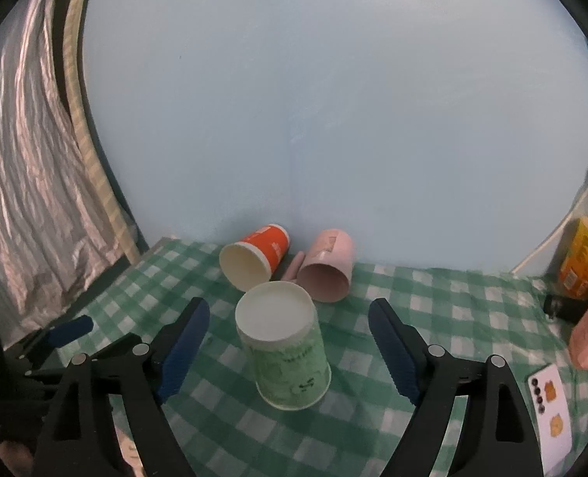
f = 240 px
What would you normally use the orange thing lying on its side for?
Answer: It's a cup, so it's for holding drinks.
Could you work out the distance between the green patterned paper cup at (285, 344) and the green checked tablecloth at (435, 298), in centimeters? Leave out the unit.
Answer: 27.5
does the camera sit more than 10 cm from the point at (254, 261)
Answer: Yep
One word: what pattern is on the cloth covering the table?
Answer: Checked
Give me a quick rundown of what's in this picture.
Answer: A black two-fingered gripper is over a table with a green checked cloth, with an upside-down green cup between its fingers and an orange and a pink cup lying behind it, in front of a pale blue panel.
